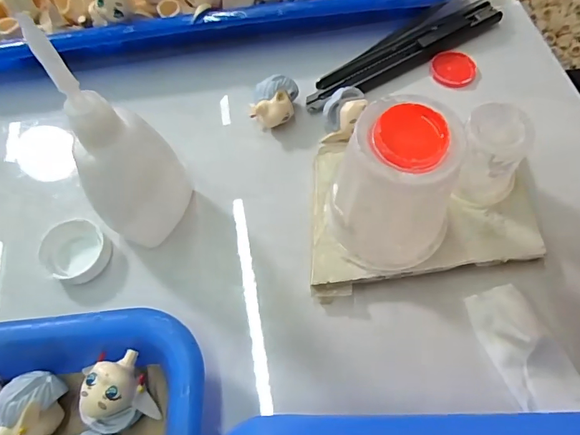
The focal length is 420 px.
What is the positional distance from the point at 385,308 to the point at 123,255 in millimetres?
127

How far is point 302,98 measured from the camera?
0.247 m

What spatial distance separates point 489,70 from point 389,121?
0.142m

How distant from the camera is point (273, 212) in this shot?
0.216 metres

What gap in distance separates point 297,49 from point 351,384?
0.200 meters

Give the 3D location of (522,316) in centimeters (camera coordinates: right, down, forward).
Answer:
(9.7, 4.1, 17.7)

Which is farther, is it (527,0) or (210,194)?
(527,0)

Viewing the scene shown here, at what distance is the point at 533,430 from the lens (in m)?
0.146

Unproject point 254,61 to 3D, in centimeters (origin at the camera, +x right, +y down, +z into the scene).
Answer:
(-2.2, -9.8, 26.7)

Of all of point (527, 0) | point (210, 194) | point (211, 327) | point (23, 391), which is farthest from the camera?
point (527, 0)

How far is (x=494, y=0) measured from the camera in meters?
0.276

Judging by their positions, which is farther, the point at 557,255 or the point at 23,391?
the point at 557,255

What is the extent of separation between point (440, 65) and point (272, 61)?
102 mm

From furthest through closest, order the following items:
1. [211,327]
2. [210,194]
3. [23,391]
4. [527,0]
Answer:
[527,0] → [210,194] → [211,327] → [23,391]

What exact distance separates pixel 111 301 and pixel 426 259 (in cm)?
14.7

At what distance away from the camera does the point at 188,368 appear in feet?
0.517

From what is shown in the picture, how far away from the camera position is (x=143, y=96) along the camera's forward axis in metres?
0.255

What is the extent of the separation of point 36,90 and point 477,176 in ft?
0.849

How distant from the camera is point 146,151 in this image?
175mm

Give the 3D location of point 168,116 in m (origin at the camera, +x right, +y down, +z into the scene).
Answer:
(-0.071, -0.059, 0.247)

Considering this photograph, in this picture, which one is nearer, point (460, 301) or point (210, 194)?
point (460, 301)

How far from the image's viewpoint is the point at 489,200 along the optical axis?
0.660 feet

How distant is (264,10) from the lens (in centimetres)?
24.1
